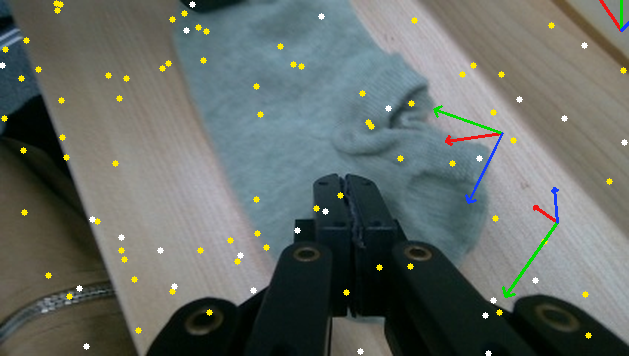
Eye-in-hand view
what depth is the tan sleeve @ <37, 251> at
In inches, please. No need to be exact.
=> 6 in
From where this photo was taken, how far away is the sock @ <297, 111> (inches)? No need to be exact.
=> 5 in
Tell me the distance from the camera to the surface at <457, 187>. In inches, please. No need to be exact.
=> 4 in
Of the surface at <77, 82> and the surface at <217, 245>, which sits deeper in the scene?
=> the surface at <77, 82>
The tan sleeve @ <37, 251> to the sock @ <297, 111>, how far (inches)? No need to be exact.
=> 6 in
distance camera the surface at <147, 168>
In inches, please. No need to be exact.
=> 6 in
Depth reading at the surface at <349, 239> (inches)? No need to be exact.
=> 3 in
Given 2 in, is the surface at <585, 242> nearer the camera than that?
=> no
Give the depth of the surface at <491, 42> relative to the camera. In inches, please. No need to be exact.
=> 5 in
